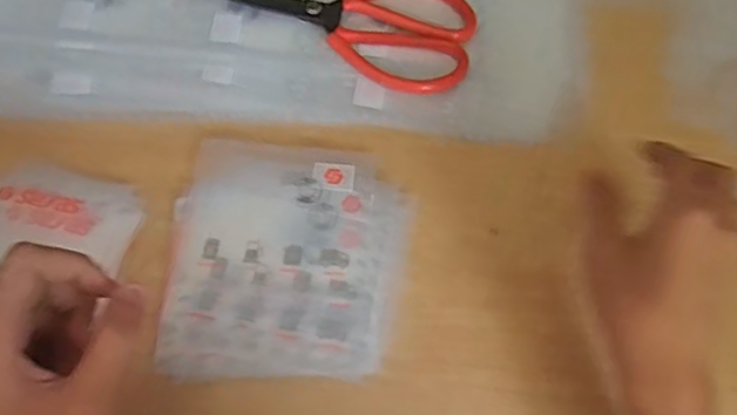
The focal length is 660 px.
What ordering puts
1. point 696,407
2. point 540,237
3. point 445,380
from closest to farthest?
point 696,407 < point 445,380 < point 540,237

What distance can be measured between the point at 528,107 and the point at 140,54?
0.282 metres

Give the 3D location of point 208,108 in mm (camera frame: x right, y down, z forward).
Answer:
(-113, -70, 468)

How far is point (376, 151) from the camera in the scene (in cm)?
45.3

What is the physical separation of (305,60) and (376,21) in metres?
0.062

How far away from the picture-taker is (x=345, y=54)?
0.489 m

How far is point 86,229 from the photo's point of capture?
1.357ft

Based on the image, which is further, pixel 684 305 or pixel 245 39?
pixel 245 39

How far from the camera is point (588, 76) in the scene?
0.496m

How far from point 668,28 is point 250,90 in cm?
33.2

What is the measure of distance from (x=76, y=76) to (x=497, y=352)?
34.4 centimetres

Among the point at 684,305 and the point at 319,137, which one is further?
the point at 319,137

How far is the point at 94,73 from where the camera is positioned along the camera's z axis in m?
0.473

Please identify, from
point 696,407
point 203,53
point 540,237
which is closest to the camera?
point 696,407

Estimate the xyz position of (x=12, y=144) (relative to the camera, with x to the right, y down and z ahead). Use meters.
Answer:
(-0.237, -0.042, 0.443)

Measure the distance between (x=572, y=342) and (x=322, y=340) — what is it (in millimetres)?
152

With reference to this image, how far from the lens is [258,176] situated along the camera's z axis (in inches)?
17.38

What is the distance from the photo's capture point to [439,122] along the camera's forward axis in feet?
1.526

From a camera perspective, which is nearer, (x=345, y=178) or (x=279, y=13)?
(x=345, y=178)

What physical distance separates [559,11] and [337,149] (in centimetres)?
22.1

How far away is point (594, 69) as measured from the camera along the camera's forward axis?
0.501 metres

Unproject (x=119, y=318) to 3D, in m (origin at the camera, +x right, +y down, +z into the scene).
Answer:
(-0.106, 0.047, 0.284)

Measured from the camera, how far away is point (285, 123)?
0.464m
